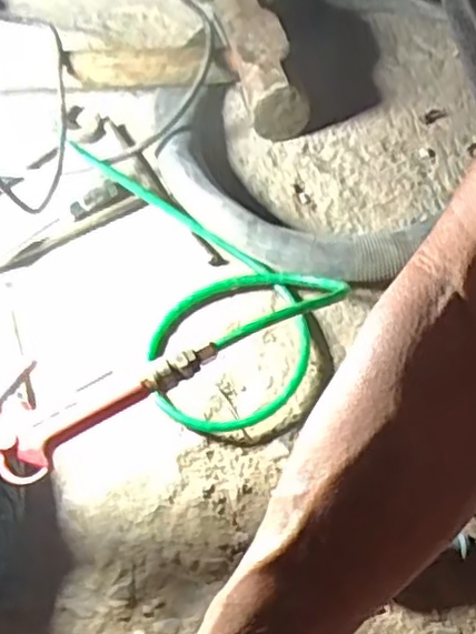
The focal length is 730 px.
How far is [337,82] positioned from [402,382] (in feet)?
1.946

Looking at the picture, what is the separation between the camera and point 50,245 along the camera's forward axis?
684 mm

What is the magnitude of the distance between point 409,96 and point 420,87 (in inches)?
0.73

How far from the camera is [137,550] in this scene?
0.536m

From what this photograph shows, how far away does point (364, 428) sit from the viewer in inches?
12.21

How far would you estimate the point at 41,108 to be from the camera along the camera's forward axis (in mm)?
738

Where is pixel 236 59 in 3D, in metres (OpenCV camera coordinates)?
(0.001, -0.227, 0.728)

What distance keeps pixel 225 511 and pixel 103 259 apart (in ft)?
0.866

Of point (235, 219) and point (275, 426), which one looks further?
point (235, 219)

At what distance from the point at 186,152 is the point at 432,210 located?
22.2 centimetres

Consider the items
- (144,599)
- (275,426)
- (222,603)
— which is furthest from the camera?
(275,426)

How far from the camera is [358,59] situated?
32.99 inches

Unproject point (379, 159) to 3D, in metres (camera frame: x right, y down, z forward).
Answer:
(0.134, -0.143, 0.717)

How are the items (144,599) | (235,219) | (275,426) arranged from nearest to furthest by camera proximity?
(144,599)
(275,426)
(235,219)

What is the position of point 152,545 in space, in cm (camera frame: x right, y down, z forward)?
(-6.5, 17.2, 53.6)

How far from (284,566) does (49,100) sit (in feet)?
1.811

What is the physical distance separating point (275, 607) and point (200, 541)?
23.3cm

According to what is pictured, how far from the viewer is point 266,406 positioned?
1.934 feet

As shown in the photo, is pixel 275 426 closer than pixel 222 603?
No

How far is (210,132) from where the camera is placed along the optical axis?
733 millimetres

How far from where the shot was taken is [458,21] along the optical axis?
0.363 meters

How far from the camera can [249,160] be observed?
0.726 m
